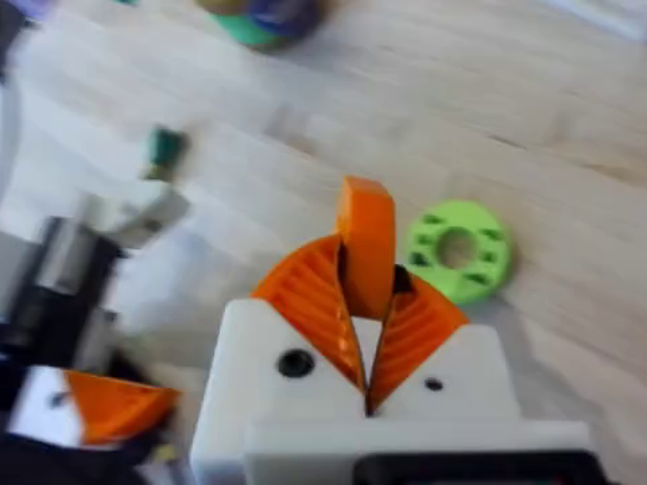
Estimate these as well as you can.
What is the distance between the camera and the surface at [140, 155]? No need to be exact. Answer in a sentence. The distance between the lens and the surface at [140, 155] is 0.64 meters.
Tell me: the surface at [491, 132] or the surface at [127, 375], which is nearer the camera? Answer in a sentence. Comparing the surface at [491, 132] with the surface at [127, 375], the nearer to the camera is the surface at [491, 132].
Depth to the surface at [231, 288], please. No need to be exact. Answer in a sentence. In camera coordinates, the surface at [231, 288] has a depth of 0.52 meters.
What is the depth value of the surface at [488, 66]? No need to be exact. Tell me briefly. The surface at [488, 66] sits 0.47 meters from the camera.
